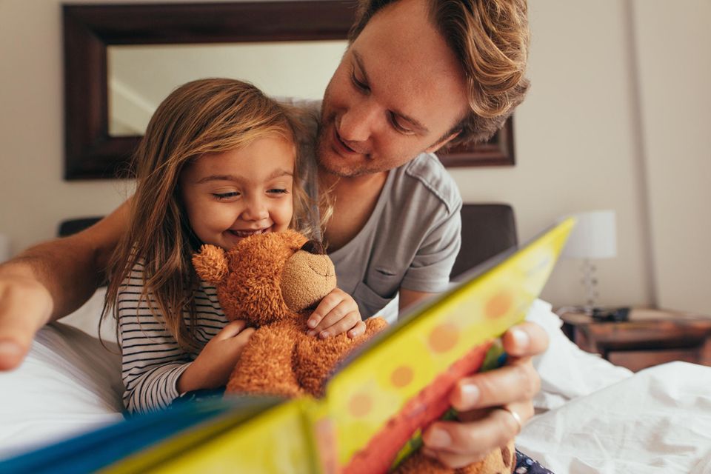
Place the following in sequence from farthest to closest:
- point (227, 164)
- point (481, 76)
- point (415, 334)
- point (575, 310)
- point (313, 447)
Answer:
1. point (575, 310)
2. point (481, 76)
3. point (227, 164)
4. point (415, 334)
5. point (313, 447)

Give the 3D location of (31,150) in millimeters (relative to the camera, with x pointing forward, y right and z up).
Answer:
(2436, -1608, 428)

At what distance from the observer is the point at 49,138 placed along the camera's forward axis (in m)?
2.45

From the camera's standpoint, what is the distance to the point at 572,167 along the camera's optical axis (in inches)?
105

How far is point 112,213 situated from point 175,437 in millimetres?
1061

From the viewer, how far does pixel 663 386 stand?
110cm

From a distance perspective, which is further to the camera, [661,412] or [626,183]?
[626,183]

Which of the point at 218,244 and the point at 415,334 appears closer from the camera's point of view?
the point at 415,334

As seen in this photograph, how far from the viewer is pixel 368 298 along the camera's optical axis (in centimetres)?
125

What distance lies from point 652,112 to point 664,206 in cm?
51

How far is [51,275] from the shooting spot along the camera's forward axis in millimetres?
808

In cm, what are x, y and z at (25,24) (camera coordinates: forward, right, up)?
(245, -165, 106)

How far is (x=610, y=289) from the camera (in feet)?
8.86

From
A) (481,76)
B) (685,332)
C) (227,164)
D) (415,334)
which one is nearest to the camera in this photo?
(415,334)

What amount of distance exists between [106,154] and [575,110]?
2.46 meters

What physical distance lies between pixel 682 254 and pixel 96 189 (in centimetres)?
307

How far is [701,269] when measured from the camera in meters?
2.63

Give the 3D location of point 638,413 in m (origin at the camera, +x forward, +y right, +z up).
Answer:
(1.01, 0.58, -0.37)

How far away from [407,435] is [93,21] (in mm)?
2726

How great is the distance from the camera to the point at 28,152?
243 cm

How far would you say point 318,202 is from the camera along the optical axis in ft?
3.50

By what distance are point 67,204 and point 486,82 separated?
223 cm
